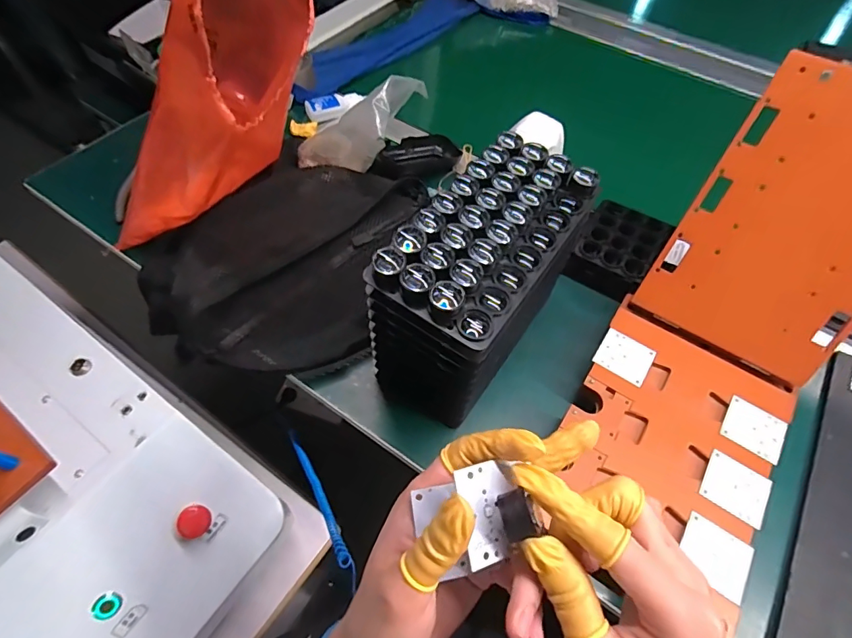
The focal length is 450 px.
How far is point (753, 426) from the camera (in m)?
0.389
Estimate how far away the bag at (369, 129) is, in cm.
52.8
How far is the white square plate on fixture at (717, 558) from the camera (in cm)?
33.7
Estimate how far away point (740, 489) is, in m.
0.362
